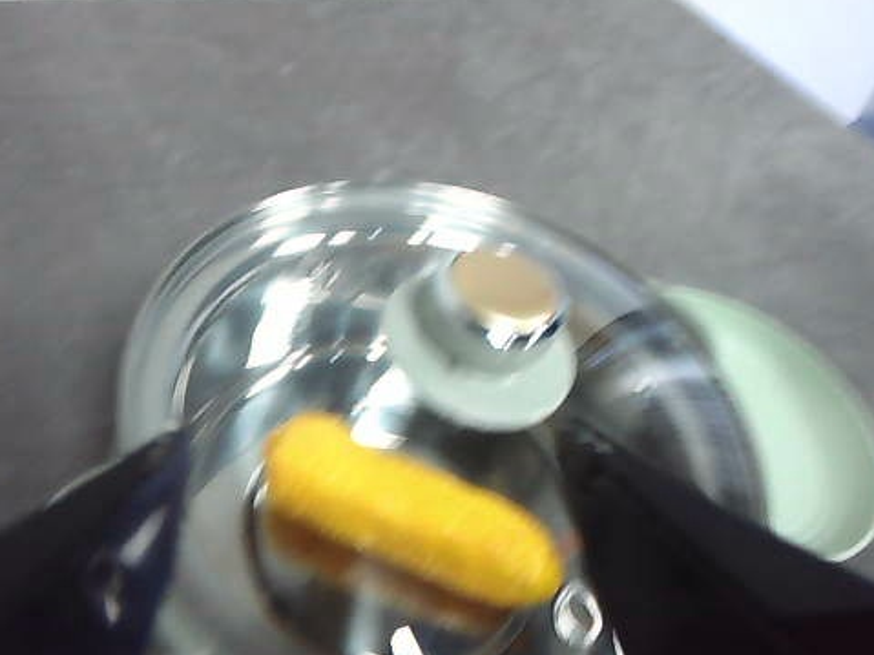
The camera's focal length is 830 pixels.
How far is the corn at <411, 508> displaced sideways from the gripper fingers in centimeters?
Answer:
right by 1.3 centimetres
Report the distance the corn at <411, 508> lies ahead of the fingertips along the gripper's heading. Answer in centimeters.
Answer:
16.4 centimetres
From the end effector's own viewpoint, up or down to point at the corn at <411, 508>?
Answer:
down
